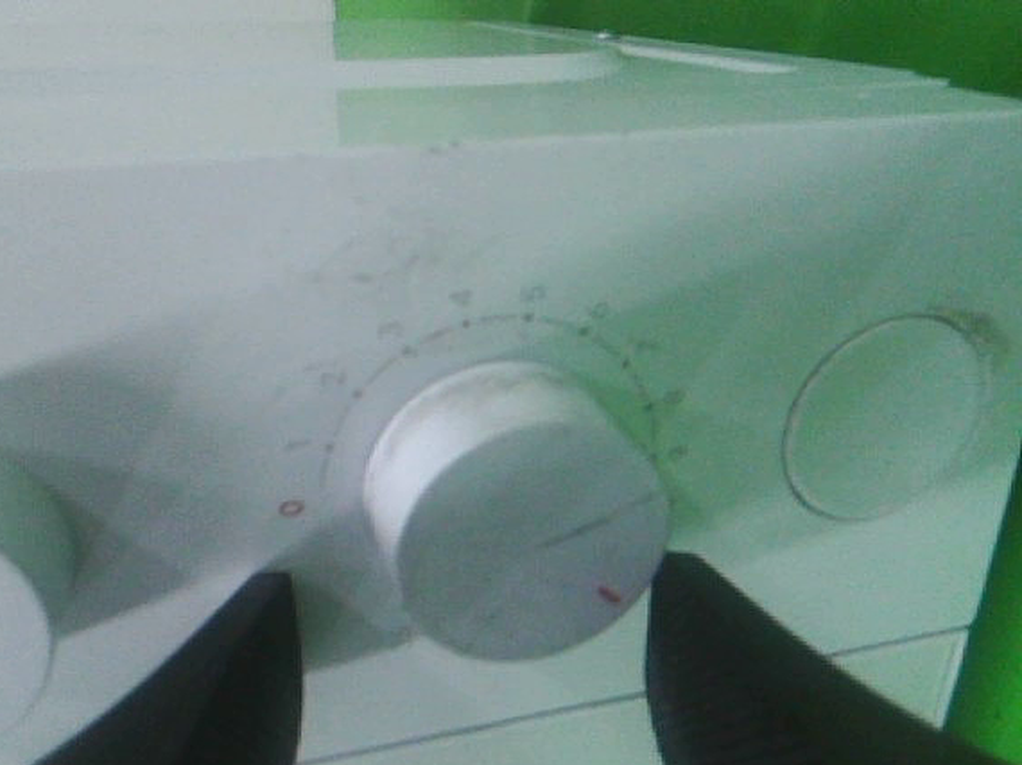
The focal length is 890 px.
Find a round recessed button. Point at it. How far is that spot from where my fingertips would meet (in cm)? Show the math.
Where the fingertips would meet: pixel (451, 631), depth ≈ 12.0 cm
Round recessed button: pixel (888, 418), depth ≈ 13.6 cm
Ahead = object depth - fingertip depth = 13.6 - 12.0 = 1.6 cm
Right of the fingertips ≈ 6.6 cm
Down from the fingertips ≈ -2.8 cm
Distance = √(ahead² + right² + down²) = √(1.6² + 6.6² + (-2.8)²) = 7.3 cm
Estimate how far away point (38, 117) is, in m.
0.123
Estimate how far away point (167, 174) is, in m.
0.098
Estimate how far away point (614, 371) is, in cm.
12.1
